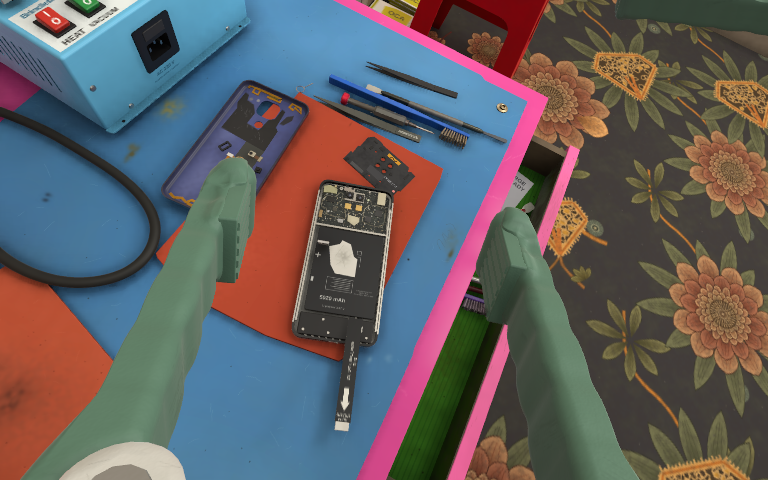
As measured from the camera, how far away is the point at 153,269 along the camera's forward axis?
0.391m

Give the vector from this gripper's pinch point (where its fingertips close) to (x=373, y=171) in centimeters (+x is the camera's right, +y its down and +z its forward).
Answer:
(-0.7, -6.5, 28.9)

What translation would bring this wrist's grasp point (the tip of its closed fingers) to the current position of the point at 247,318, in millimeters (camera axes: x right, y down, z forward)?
(-115, 76, 207)

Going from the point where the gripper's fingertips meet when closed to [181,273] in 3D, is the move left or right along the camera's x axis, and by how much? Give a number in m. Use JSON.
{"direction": "left", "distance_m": 0.046}

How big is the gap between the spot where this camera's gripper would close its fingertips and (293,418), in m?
0.251

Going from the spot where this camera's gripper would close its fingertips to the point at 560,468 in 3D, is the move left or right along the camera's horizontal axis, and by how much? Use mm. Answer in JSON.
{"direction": "right", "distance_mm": 41}

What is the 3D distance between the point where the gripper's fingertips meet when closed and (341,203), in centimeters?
26.6

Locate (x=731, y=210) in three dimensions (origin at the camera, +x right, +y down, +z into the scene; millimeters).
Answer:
(1247, -106, 1572)

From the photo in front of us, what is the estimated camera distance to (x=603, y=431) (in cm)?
9.3

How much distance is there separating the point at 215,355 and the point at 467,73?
0.439m

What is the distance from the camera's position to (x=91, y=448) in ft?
0.227

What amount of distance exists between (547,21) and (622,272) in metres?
1.108

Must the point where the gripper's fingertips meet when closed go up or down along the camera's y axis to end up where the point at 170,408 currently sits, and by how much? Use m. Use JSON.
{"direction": "down", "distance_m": 0.042}

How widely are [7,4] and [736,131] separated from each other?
2222 mm

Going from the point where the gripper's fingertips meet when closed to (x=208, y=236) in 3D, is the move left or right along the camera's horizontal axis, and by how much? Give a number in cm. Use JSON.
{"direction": "left", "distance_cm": 4.6}

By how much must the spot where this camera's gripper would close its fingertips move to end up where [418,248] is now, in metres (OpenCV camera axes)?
(0.040, 0.016, 0.268)

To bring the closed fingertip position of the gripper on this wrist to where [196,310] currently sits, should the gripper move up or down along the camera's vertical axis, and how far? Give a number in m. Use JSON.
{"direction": "down", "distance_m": 0.024}

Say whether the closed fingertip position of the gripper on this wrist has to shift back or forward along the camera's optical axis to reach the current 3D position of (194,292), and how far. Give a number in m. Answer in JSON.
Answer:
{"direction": "back", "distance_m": 0.071}

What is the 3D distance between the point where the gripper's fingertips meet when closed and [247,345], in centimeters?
25.2

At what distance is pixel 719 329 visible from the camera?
136.1 centimetres
